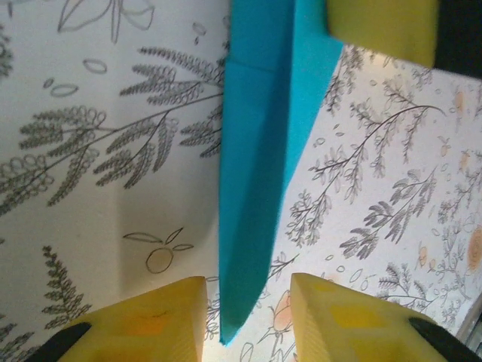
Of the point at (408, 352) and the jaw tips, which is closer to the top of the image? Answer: the jaw tips
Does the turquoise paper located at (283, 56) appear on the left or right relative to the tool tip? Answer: right
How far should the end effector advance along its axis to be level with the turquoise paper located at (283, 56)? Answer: around 34mm
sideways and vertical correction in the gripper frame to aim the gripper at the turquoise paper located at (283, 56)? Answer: 11mm to the right / 67mm up
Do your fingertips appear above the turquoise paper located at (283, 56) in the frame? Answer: no
